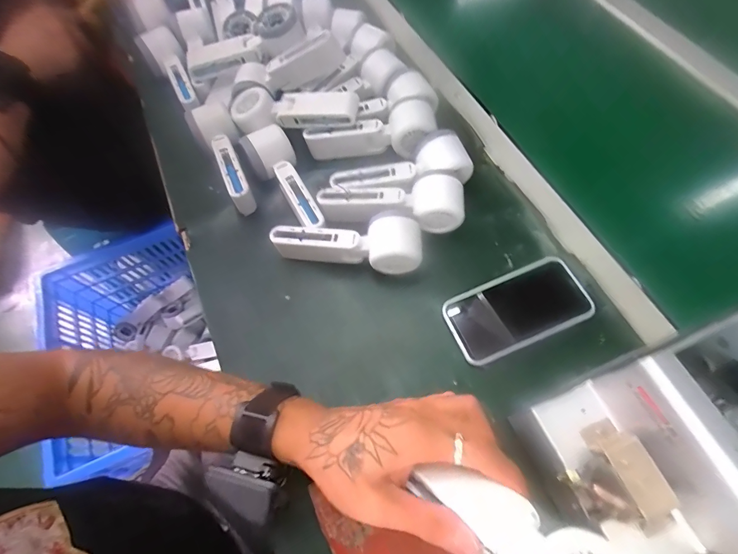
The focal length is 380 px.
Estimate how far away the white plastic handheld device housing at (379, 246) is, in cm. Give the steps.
Edge pixels: (275, 247), (421, 230)
Physical size across the line of sight ≈ 16.6 cm
Apparent size = √((421 - 275)² + (247 - 230)²) = 147 px
Depth = focal length × physical size / apparent size = 380 × 16.6 / 147 = 42.9 cm
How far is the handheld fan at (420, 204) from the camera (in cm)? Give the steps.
Edge pixels: (318, 203), (464, 203)
Physical size across the line of sight ≈ 16.9 cm
Apparent size = 464 - 318 = 146 px
Depth = focal length × physical size / apparent size = 380 × 16.9 / 146 = 44.0 cm
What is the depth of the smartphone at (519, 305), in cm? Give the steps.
Edge pixels: (454, 338), (579, 282)
Physical size across the line of sight ≈ 14.6 cm
Apparent size = √((579 - 454)² + (338 - 282)²) = 137 px
Depth = focal length × physical size / apparent size = 380 × 14.6 / 137 = 40.5 cm
